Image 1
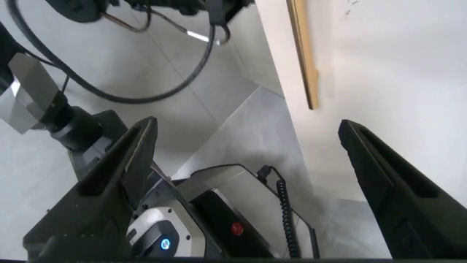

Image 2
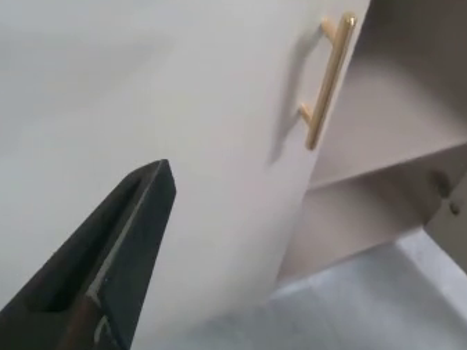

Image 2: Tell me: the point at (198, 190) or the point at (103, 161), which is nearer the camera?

point at (103, 161)

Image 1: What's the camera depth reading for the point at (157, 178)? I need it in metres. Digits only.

0.543

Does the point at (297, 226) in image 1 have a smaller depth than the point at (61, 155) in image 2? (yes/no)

no

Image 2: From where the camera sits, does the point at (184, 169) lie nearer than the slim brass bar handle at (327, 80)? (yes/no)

no

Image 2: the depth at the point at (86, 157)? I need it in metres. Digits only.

0.392

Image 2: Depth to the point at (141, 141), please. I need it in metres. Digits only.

0.404

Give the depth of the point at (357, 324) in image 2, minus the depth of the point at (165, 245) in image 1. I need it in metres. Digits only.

0.447

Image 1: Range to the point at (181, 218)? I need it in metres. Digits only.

0.493

